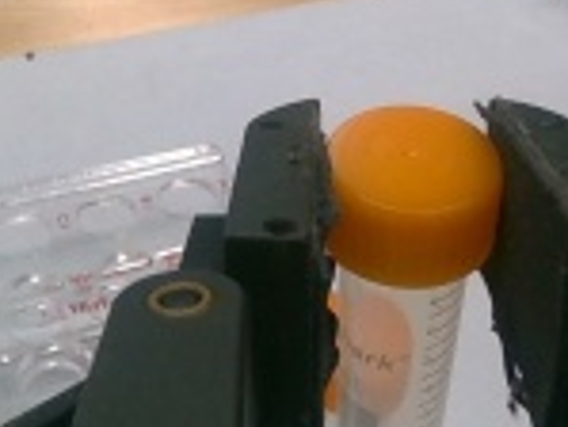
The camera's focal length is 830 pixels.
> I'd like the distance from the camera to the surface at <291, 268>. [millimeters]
79
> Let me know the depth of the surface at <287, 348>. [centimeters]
8.2
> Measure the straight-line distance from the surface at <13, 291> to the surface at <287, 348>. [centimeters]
15.4
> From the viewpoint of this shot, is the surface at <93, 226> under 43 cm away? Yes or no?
yes
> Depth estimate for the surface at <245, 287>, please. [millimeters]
80
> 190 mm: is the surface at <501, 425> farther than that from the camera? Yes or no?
yes
